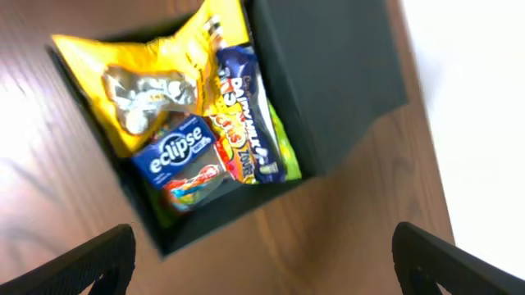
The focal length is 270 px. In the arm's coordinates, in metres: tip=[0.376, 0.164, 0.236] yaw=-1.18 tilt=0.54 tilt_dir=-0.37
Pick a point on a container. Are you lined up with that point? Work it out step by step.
Container: pixel (165, 238)
Where the gripper would land: (189, 172)
Gap right in the picture ≈ -0.023 m
Gap up in the picture ≈ -0.069 m
Picture right, in the arm's axes = (cos(yaw), sin(yaw)) = (cos(-1.18), sin(-1.18)) = (0.381, -0.925)
Picture up, in the arm's axes = (-sin(yaw), cos(yaw)) = (0.925, 0.381)
Move = gap right * picture right + gap up * picture up = -0.023 * (0.381, -0.925) + (-0.069) * (0.925, 0.381) = (-0.073, -0.005) m
Goal = tip + move = (0.376, 0.164) + (-0.073, -0.005) = (0.303, 0.159) m
Distance to move = sqrt((-0.073)^2 + (-0.005)^2) = 0.073 m
Lined up (within 0.02 m)? 0.073 >= 0.02, so no
